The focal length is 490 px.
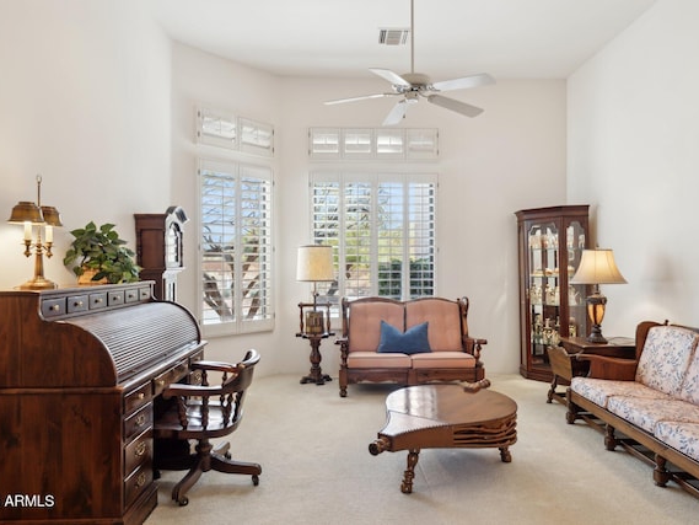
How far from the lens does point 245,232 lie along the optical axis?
5.96 meters

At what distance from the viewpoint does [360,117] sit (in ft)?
21.2

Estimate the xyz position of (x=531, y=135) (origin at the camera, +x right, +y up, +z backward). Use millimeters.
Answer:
(2411, 1677, -6502)

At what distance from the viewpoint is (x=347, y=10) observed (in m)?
4.70

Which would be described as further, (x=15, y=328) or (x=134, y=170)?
(x=134, y=170)

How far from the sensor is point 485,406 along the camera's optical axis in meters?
3.59

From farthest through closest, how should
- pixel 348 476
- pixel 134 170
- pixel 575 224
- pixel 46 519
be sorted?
pixel 575 224, pixel 134 170, pixel 348 476, pixel 46 519

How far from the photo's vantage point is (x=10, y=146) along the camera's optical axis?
2.93m

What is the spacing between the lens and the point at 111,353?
8.56 feet

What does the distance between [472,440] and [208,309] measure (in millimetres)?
3439

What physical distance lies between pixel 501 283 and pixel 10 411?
544 centimetres

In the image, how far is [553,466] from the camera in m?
3.45

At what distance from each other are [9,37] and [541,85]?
5.87 m

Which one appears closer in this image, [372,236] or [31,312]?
[31,312]

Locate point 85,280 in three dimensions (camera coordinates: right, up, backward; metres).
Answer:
(-1.79, -0.12, -3.39)

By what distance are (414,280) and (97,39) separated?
429 cm

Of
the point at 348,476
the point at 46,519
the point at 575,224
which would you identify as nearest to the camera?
the point at 46,519

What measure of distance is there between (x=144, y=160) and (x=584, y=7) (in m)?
4.42

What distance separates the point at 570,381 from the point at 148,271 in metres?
3.88

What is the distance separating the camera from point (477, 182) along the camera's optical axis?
651 centimetres

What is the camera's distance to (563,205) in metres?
5.89

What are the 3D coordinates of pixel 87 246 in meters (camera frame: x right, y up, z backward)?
(-1.77, 0.11, -3.38)
